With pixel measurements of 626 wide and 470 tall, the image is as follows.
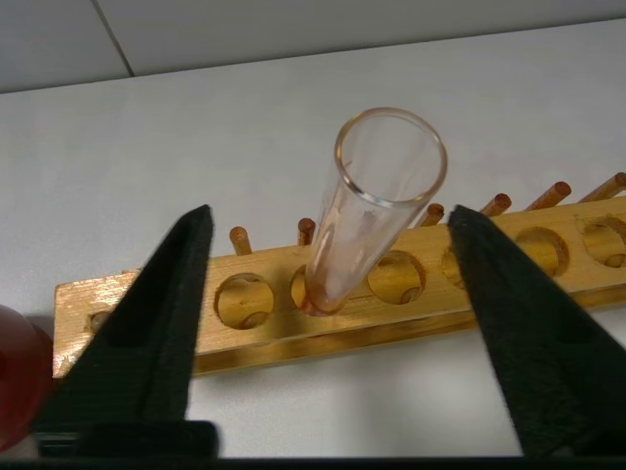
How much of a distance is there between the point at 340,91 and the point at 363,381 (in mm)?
200

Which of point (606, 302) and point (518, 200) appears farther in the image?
point (518, 200)

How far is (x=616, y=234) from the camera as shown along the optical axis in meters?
0.181

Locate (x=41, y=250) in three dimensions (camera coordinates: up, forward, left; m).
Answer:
(-0.010, 0.256, 0.170)

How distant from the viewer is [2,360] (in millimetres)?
178

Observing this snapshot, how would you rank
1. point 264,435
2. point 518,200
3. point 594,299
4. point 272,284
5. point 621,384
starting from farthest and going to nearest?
point 518,200 > point 594,299 > point 264,435 > point 272,284 > point 621,384

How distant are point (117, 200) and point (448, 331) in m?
0.220

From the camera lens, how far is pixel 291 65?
1.035 ft

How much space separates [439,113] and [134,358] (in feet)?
0.922

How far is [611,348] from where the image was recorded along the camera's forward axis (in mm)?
75

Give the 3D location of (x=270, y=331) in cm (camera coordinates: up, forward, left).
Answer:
(-3.5, 15.4, 1.6)

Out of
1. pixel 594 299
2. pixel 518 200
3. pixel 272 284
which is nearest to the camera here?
pixel 272 284

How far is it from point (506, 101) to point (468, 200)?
0.090 meters

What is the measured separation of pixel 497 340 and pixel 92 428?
7.9 cm

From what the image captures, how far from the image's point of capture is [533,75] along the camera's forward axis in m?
0.318

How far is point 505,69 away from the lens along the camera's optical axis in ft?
1.047

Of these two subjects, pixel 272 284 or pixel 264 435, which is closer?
pixel 272 284

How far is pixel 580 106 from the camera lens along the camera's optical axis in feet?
1.010

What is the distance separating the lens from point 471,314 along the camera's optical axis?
0.768 feet

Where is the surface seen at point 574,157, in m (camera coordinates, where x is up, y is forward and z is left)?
(0.053, 0.291, -0.178)

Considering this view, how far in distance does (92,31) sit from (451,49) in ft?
0.848

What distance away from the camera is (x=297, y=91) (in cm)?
30.7
